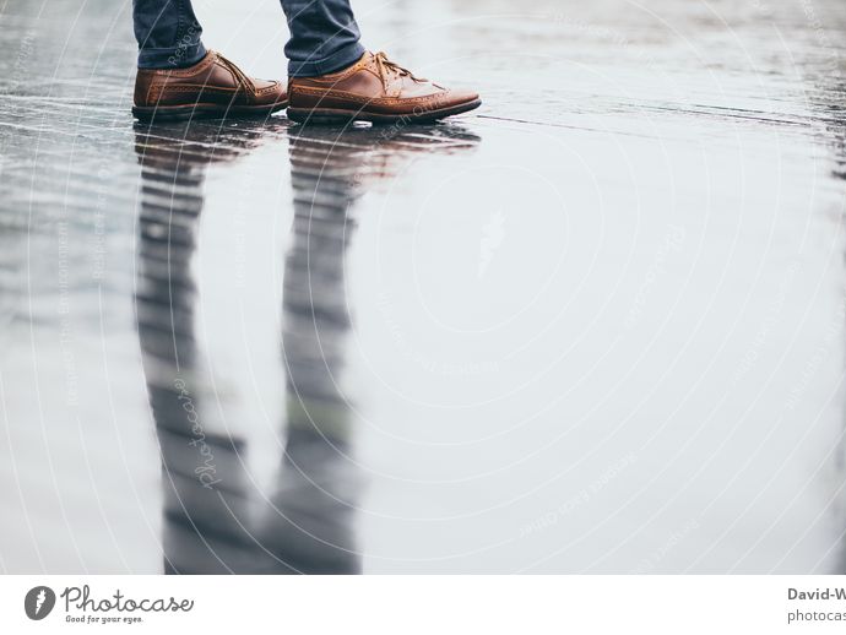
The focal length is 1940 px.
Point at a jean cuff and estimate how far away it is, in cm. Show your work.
Position in the image: (326, 63)
Endpoints: (287, 72), (363, 52)
Span in pixels = √((363 - 287)² + (72 - 52)²) = 79 px
True span ≈ 12.2 cm
Distance from the camera = focal length · true span / span in pixels = 1940 · 12.2 / 79 = 299.6 cm
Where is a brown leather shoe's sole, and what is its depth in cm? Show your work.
Position in the image: (377, 117)
Endpoints: (286, 114), (480, 104)
Span in pixels = √((480 - 286)² + (114 - 104)²) = 194 px
True span ≈ 30.0 cm
Distance from the camera = focal length · true span / span in pixels = 1940 · 30.0 / 194 = 300.0 cm
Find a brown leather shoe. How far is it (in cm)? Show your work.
Position in the image: (374, 96)
Endpoints: (291, 93), (480, 98)
Span in pixels = √((480 - 291)² + (98 - 93)²) = 189 px
True span ≈ 29.2 cm
Distance from the camera = focal length · true span / span in pixels = 1940 · 29.2 / 189 = 299.7 cm
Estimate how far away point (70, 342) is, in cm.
220.7
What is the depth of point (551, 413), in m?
2.115
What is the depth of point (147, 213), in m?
2.553
